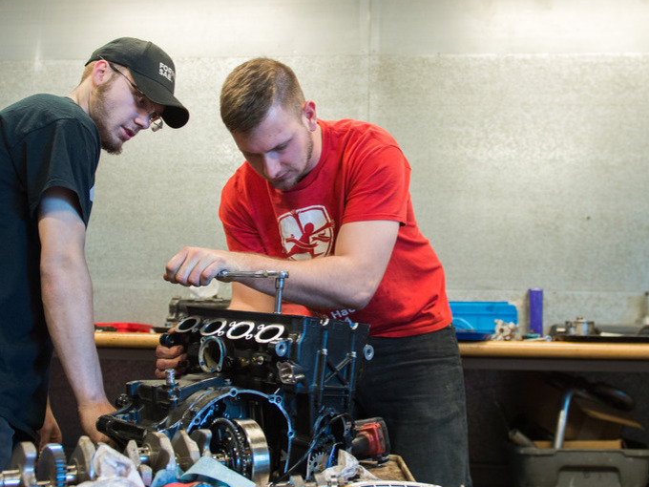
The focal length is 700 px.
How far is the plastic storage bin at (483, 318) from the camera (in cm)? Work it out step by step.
Edges: (452, 321), (518, 321)
Real size ≈ 29.5 cm
Size in pixels = 518 − 452 = 66 px
Distance from the camera = focal length × real size ÷ size in pixels = 700 × 29.5 ÷ 66 = 312.9 cm
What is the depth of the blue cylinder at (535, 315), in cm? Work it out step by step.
Edges: (536, 288), (536, 335)
Real size ≈ 22.5 cm
Size in pixels = 335 − 288 = 47 px
Distance from the camera = focal length × real size ÷ size in pixels = 700 × 22.5 ÷ 47 = 335.1 cm
